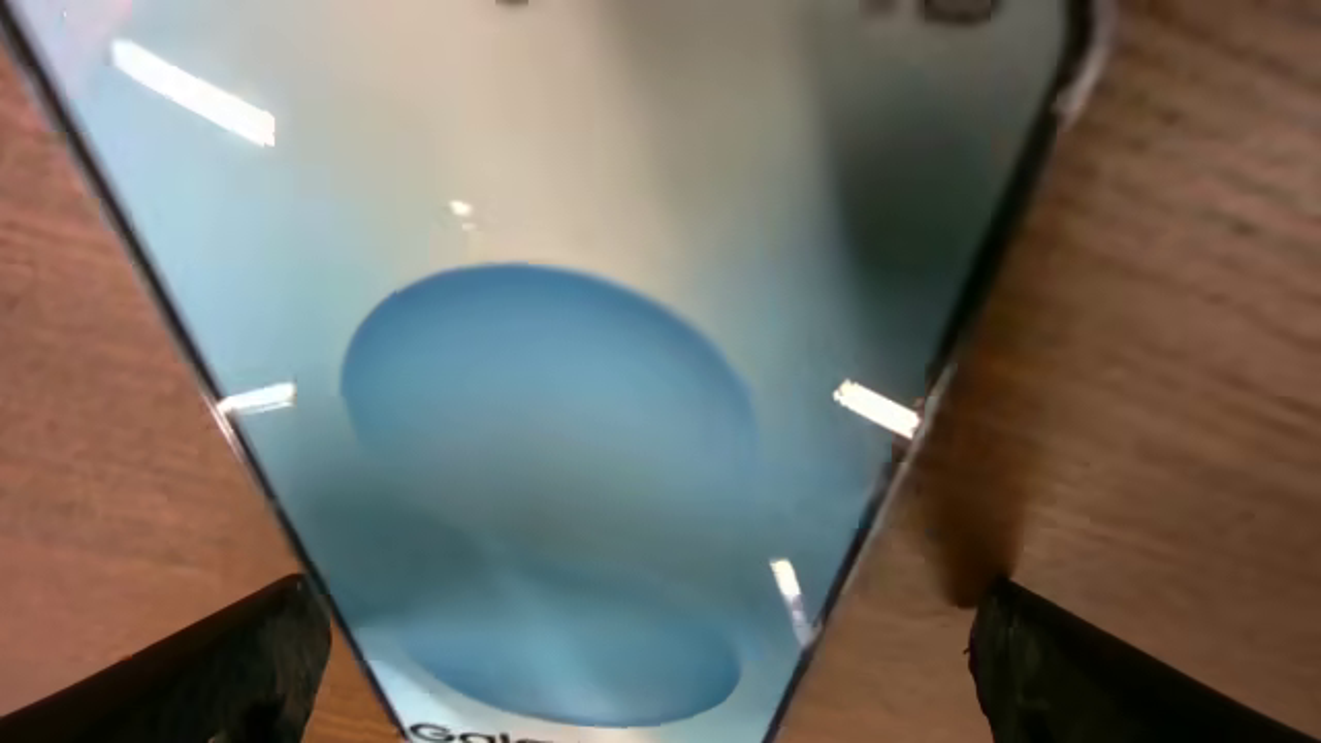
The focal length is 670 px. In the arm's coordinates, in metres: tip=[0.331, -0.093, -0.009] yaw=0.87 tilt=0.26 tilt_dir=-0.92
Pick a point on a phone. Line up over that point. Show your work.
Phone: at (601, 351)
Where the gripper would land: (656, 588)
Gap right in the picture ≈ -0.005 m
Gap up in the picture ≈ 0.045 m
Picture right, in the arm's axes = (cos(yaw), sin(yaw)) = (cos(0.87), sin(0.87)) = (0.645, 0.764)
Picture up, in the arm's axes = (-sin(yaw), cos(yaw)) = (-0.764, 0.645)
Move = gap right × picture right + gap up × picture up = -0.005 × (0.645, 0.764) + 0.045 × (-0.764, 0.645) = (-0.038, 0.025) m
Target = tip + move = (0.331, -0.093) + (-0.038, 0.025) = (0.293, -0.068) m
Distance to move = √((-0.038)² + 0.025²) = 0.045 m
Lined up to begin with (within 0.02 m)? 0.045 ≥ 0.02, so no
